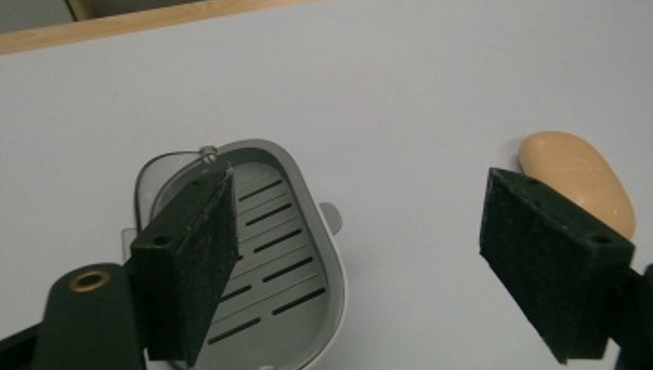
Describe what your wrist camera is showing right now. Between my two dark gripper fingers is a white surface with a grey slotted dish on the left and a smooth, tan, rounded object on the right.
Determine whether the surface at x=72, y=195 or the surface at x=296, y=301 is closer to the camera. the surface at x=296, y=301
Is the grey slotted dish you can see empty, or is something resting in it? The visible part of the dish is empty.
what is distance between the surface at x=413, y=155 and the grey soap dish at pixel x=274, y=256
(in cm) approx. 14.2 centimeters
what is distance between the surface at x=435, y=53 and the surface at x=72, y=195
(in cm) approx. 32.0 centimeters
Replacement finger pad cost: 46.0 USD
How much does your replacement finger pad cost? 46.0 USD
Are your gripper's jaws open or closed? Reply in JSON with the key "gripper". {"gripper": "open"}
